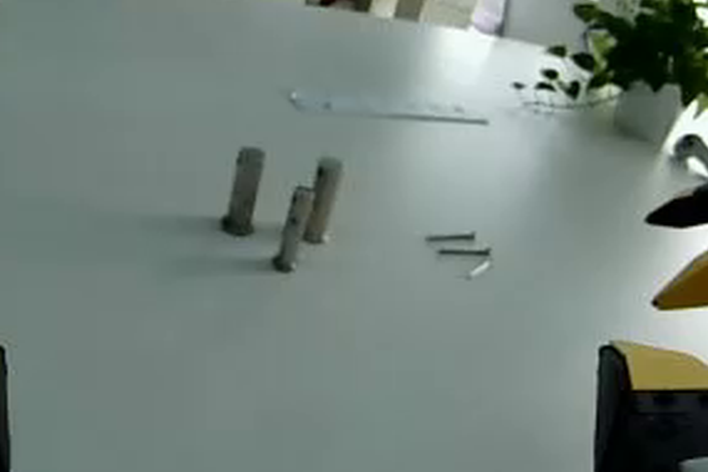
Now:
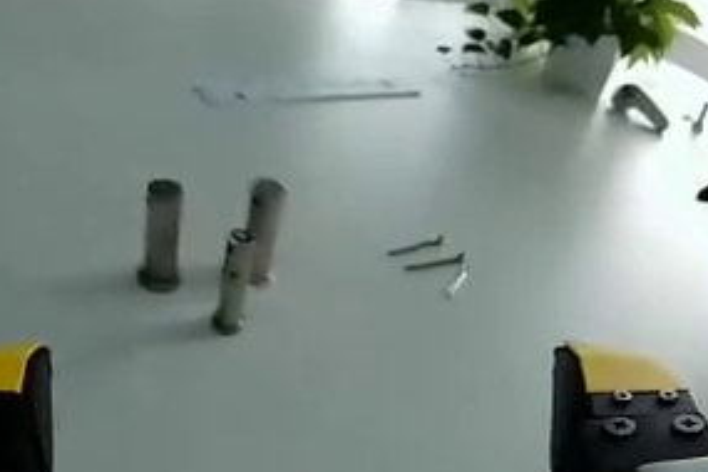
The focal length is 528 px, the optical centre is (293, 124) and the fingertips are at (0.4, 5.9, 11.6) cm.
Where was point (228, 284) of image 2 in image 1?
[288, 231]
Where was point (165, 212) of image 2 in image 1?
[249, 172]
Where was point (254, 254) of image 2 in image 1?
[312, 213]
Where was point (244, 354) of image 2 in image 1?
[296, 290]
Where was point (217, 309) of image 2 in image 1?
[277, 252]
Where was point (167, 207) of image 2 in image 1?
[252, 169]
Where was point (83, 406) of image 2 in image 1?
[152, 317]
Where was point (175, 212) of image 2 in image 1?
[257, 174]
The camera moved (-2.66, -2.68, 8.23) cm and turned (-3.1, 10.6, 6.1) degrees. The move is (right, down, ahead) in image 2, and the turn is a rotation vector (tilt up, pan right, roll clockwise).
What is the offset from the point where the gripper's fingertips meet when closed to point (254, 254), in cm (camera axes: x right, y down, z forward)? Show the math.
Same point in image 1: (312, 213)
Lens distortion: small
Corrected for the turn = (312, 213) rotated by (3.1, -10.6, -6.1) degrees = (222, 187)
Shift in y = 187 - 254 = -67 px
Pixels from centre = 187 - 124 = 63 px
Depth = (focal length · move down - pixels from centre · move ahead) / shift = (528 · (-2.68) - 63 · 8.23) / (-67) = (-1415.04 - 518.49) / (-67) = -1933.53 / (-67) = 28.9 cm
Right of the camera ≈ -2.2 cm
Down from the camera ≈ 7.3 cm
From the fingertips = (right, down, depth) - fingertips = (-2.2, 7.3, 28.9) - (0.4, 5.9, 11.6) = (-2.6, 1.4, 17.3) cm
Between the fingers? no
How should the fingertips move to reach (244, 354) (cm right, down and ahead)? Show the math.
Same point in image 1: (296, 290)
Lens distortion: too large to triangulate
Depth by eye ≈ 25.8 cm
Right of the camera ≈ -2.6 cm
Down from the camera ≈ 12.1 cm
From the fingertips = (right, down, depth) - fingertips = (-2.6, 12.1, 25.8) - (0.4, 5.9, 11.6) = (-3.0, 6.2, 14.2) cm
Between the fingers? no
